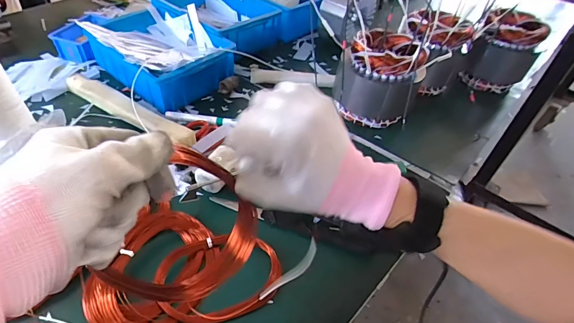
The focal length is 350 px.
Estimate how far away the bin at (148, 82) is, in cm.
73.7
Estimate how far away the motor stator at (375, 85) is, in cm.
65.1
